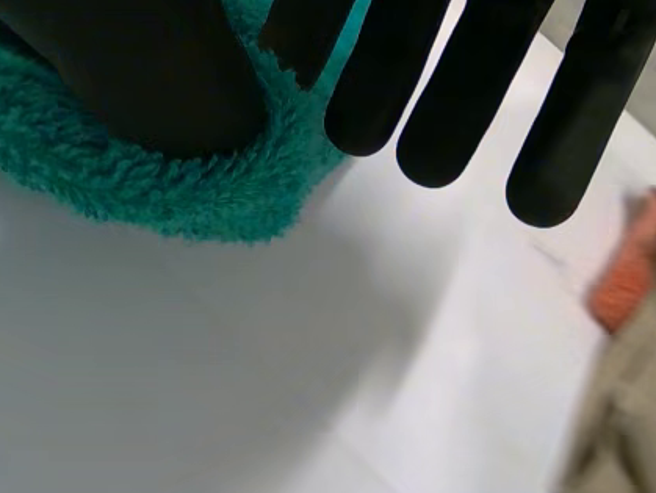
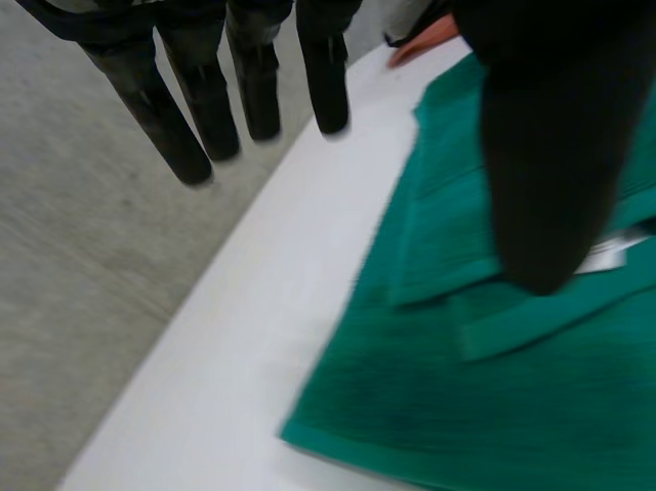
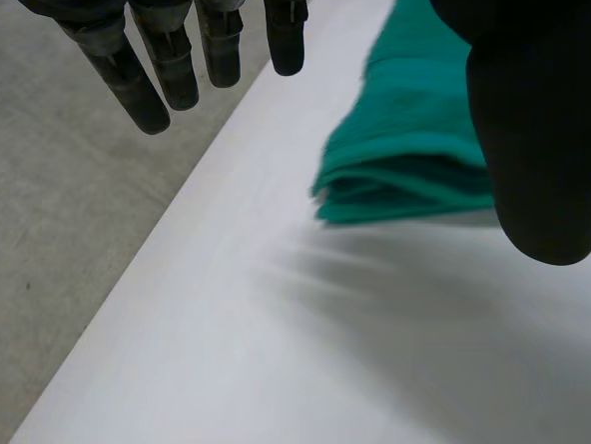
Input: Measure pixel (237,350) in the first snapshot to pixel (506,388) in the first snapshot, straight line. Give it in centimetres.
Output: 9.6 cm
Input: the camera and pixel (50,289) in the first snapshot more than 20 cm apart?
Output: no
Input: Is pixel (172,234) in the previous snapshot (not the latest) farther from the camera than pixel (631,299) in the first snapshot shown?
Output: yes
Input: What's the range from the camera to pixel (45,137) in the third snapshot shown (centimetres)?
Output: 54.8 cm
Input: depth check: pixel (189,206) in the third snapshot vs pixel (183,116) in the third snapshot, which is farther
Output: pixel (183,116) in the third snapshot
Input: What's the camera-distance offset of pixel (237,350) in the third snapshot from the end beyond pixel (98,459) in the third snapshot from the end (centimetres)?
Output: 3.1 cm
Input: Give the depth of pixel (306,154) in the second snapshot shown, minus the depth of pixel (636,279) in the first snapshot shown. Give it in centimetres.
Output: 38.9 cm
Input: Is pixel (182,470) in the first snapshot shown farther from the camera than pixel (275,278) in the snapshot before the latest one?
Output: no
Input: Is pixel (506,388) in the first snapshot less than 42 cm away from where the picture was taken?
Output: yes
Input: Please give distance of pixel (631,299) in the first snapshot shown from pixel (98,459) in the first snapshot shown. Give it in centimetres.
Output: 21.3 cm
